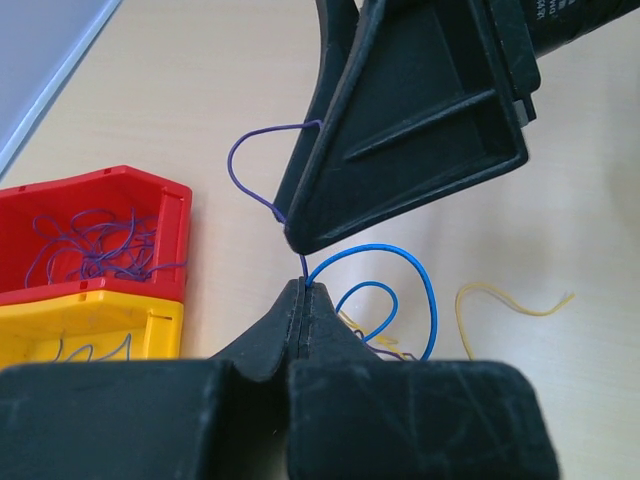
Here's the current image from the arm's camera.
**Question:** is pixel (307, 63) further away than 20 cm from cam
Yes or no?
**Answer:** yes

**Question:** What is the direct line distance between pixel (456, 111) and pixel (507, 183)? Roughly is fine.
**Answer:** 28 cm

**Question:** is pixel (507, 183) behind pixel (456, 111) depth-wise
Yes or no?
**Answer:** yes

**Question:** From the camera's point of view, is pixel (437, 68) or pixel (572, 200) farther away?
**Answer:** pixel (572, 200)

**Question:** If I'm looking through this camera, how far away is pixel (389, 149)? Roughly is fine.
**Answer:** 13 cm

